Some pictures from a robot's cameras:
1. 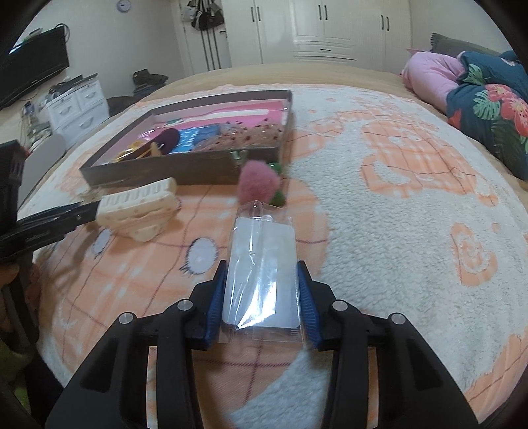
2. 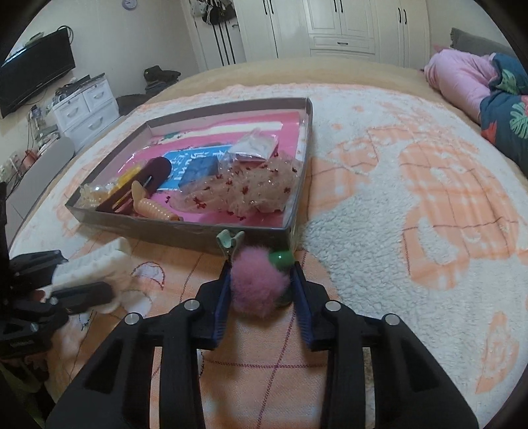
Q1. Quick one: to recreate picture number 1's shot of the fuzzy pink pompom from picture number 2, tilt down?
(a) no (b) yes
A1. b

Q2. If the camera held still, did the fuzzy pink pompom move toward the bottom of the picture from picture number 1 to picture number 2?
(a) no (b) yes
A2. b

